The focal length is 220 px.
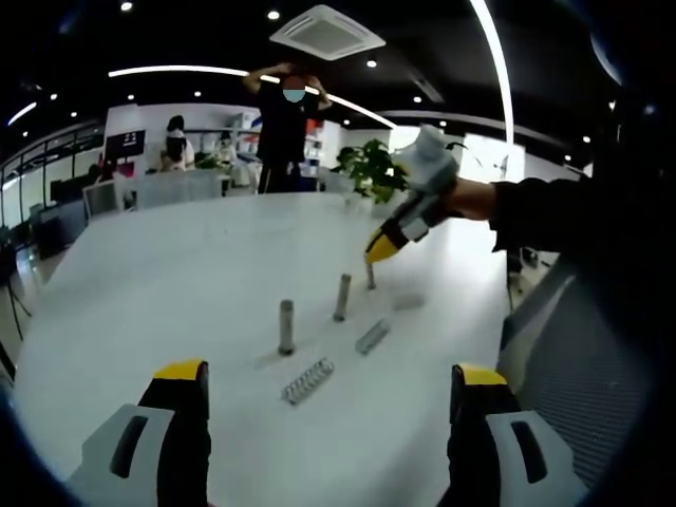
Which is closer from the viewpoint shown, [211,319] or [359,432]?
[359,432]

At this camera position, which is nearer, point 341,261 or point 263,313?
point 263,313

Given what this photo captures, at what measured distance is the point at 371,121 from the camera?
5.083 m

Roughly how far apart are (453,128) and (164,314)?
5589mm

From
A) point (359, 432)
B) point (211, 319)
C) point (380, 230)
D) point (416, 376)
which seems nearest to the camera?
point (359, 432)

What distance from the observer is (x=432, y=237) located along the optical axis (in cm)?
72.6

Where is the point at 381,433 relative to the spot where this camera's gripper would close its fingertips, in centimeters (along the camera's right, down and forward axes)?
(3.2, 7.6, 1.8)

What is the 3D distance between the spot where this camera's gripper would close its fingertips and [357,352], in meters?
0.111

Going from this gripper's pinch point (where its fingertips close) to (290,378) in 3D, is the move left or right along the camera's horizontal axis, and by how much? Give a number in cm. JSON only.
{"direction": "left", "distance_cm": 4.5}

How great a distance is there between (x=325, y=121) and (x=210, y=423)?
6.201 meters

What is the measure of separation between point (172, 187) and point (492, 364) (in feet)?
4.256

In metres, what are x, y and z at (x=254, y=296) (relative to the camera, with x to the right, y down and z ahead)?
(-0.113, 0.048, 0.287)

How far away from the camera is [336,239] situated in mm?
560

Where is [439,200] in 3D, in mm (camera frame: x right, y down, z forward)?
(131, -77, 256)

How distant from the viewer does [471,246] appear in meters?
0.706

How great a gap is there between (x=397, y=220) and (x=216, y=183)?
3.512ft

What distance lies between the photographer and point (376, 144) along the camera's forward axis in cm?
85.8

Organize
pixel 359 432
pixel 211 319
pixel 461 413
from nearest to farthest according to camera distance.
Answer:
pixel 461 413 < pixel 359 432 < pixel 211 319

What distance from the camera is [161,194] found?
80.6cm

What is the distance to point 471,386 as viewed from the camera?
0.072 m

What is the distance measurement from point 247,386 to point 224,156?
3.857m

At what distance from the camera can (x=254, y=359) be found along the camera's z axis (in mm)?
189

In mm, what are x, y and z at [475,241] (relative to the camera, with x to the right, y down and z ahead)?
(573, -80, 794)

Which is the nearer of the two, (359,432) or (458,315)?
(359,432)

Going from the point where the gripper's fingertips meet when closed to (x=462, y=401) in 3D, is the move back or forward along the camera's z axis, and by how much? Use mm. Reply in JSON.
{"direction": "back", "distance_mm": 49}

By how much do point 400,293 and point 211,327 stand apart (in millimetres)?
275

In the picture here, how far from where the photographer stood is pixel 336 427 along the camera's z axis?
0.451 feet
